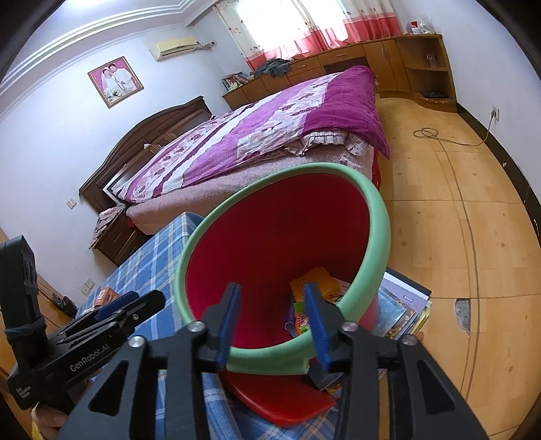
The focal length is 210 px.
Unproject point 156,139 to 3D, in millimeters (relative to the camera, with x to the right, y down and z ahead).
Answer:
(-1347, -1114, 1971)

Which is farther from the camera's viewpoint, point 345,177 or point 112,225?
point 112,225

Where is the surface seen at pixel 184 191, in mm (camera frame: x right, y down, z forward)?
(-429, -218, 952)

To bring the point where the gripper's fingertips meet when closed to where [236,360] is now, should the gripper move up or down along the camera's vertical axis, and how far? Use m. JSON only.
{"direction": "down", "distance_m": 0.065}

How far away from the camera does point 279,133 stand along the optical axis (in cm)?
60.3

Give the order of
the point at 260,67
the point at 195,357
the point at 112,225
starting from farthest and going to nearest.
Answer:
the point at 260,67 > the point at 112,225 > the point at 195,357

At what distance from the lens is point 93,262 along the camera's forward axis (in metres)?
1.489

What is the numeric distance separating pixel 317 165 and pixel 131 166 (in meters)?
2.243

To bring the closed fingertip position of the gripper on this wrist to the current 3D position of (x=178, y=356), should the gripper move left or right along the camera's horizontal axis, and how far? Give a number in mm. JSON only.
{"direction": "left", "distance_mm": 34}

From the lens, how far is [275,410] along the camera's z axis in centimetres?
17.2

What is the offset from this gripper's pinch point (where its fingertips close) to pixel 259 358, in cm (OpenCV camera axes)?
(-1.0, 5.6, 0.8)

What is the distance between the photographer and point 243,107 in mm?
2158

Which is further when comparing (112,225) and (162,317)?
(112,225)

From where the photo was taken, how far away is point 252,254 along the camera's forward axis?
346mm

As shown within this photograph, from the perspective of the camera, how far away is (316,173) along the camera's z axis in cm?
25.0

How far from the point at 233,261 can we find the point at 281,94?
1718mm

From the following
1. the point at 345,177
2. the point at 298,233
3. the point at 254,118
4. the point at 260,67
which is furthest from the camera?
the point at 260,67

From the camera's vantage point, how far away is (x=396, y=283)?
1.163 feet

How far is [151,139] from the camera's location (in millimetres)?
1950

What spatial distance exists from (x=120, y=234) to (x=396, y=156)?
2230mm

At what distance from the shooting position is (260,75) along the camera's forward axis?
2.384m

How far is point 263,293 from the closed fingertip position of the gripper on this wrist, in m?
0.259

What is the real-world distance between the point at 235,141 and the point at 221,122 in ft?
4.998

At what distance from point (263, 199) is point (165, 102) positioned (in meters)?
2.794

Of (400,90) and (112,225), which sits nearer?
(112,225)

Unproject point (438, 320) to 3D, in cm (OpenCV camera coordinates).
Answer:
(53.5, 27.4, 46.4)

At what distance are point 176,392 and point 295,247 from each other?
1.099ft
